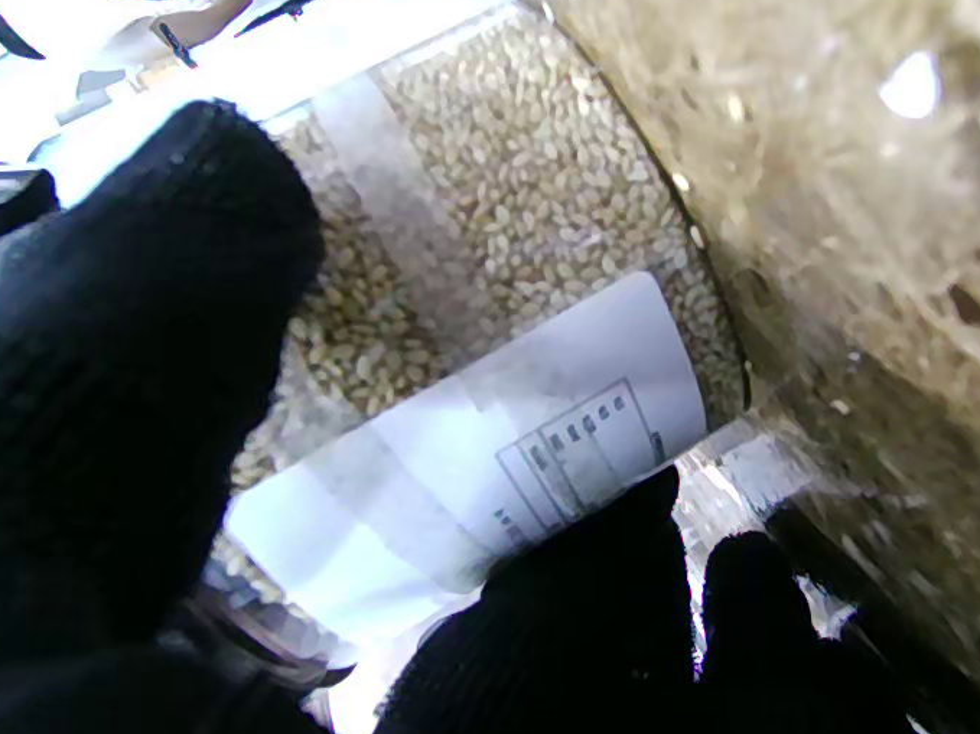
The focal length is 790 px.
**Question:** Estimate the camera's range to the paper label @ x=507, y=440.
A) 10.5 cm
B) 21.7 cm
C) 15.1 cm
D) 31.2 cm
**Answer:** A

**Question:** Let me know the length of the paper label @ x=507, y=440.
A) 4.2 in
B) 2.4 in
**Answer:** B

